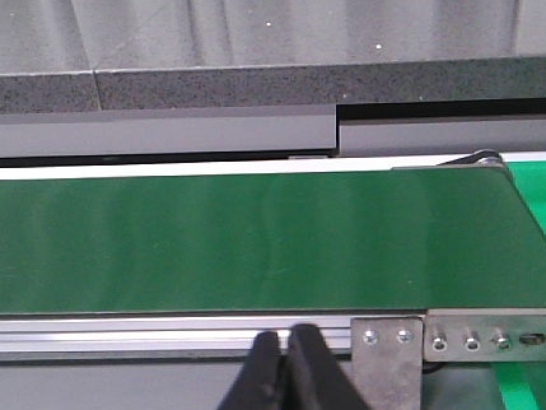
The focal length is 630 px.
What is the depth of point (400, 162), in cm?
60.1
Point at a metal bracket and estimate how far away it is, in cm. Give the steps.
Position in the image: (385, 343)
Opposite edges: (353, 371), (421, 371)
Span in the image = 421 - 353 = 68 px
Actual span ≈ 3.3 cm
Distance = focal length * actual span / span in the image = 630 * 3.3 / 68 = 30.6 cm
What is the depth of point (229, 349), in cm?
30.5
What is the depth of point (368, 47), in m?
0.61
